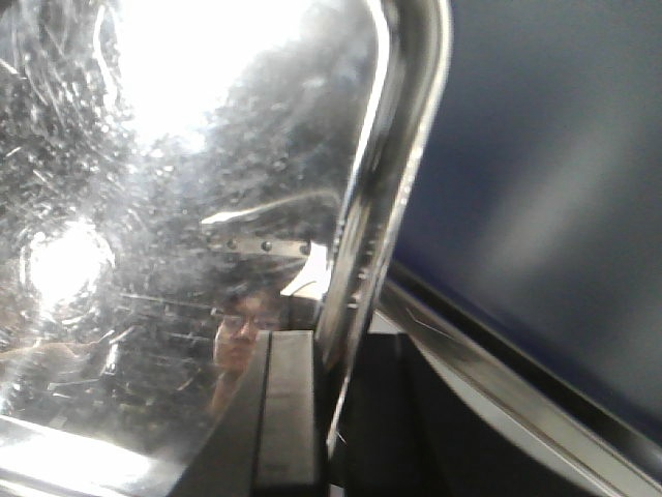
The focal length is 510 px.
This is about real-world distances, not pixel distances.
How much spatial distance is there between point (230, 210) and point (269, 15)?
4.9 cm

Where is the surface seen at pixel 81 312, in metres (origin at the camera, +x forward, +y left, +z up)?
(0.146, 0.071, -0.023)

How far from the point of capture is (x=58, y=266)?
5.67 inches

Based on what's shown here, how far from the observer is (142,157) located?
0.440 feet

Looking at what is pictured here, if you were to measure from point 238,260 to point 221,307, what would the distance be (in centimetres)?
1.5

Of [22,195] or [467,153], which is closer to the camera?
[22,195]

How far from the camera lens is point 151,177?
5.32 inches

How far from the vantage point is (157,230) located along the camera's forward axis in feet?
0.45

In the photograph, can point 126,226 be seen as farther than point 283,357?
Yes

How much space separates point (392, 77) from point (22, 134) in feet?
0.32

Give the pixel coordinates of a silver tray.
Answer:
(186,207)

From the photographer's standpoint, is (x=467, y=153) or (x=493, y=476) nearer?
(x=493, y=476)

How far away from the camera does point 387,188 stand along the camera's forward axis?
12.6 cm

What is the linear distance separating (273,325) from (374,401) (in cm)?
5.2

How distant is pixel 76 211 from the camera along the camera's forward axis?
0.14 meters

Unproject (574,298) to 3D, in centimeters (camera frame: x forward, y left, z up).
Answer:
(25.4, -12.0, -3.3)

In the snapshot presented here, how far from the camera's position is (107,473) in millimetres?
155

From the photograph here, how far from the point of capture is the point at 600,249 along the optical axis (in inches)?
10.07
